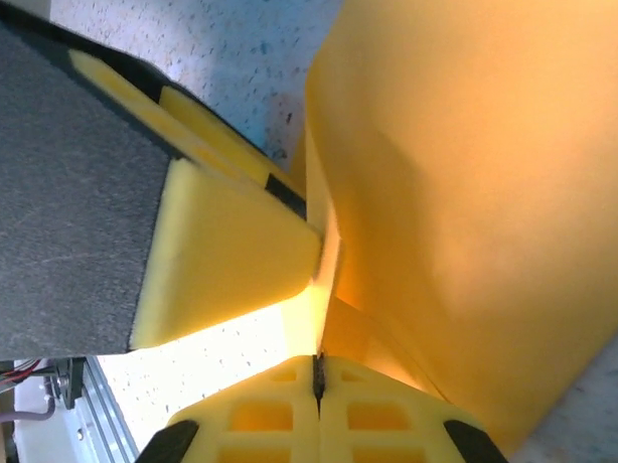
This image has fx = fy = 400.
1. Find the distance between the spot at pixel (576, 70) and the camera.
2.7 inches
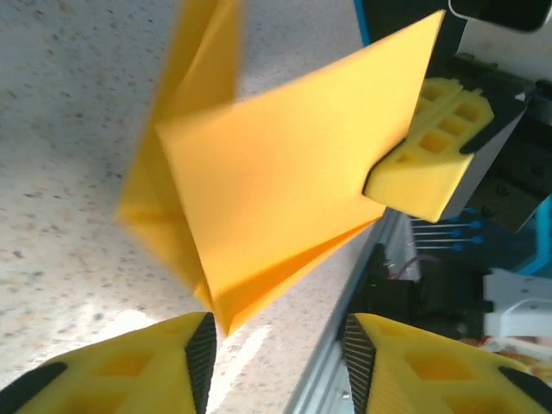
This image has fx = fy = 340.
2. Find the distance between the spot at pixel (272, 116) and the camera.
3.3 inches
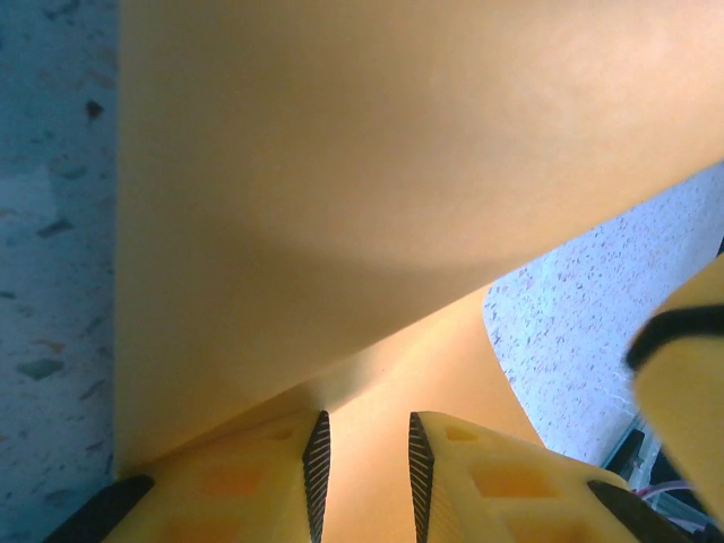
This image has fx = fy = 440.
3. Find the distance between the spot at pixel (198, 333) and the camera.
2.7 inches
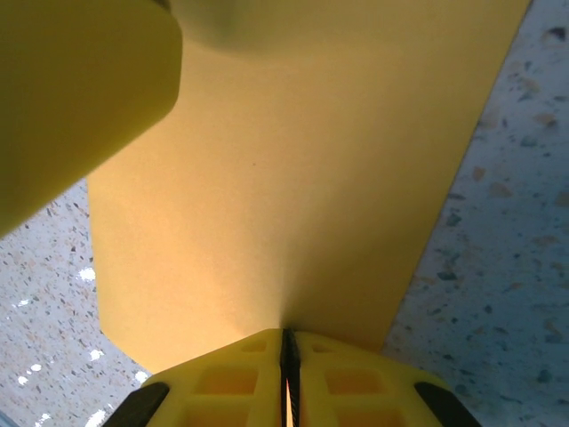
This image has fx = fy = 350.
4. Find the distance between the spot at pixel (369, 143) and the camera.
2.6 inches
